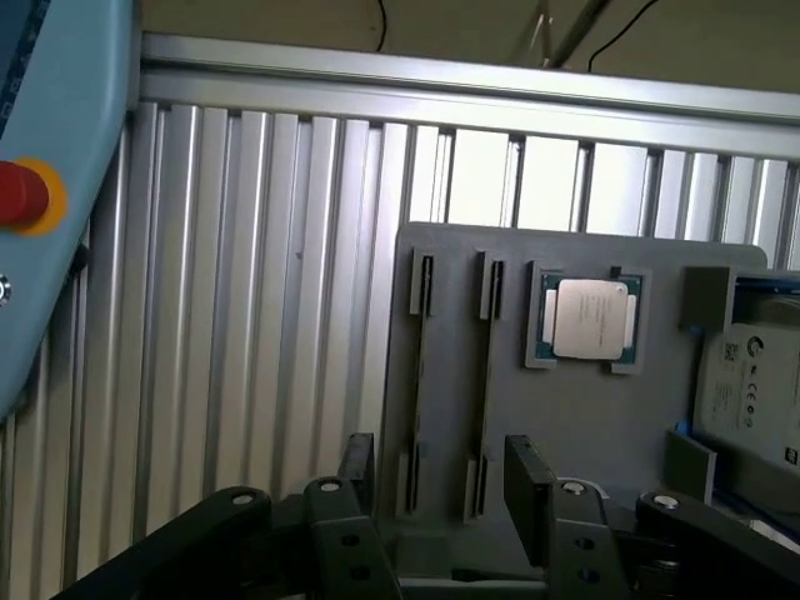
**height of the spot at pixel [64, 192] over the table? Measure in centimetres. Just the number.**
4

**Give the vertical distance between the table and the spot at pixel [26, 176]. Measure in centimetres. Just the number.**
6

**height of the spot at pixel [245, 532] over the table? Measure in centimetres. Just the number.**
19

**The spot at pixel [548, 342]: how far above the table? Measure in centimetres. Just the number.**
2

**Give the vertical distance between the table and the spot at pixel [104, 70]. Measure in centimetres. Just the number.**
5

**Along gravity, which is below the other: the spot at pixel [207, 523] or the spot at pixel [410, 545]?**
spot at pixel [410, 545]

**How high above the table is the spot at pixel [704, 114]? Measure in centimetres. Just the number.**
0

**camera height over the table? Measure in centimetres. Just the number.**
28

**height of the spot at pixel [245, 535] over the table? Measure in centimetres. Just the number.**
19

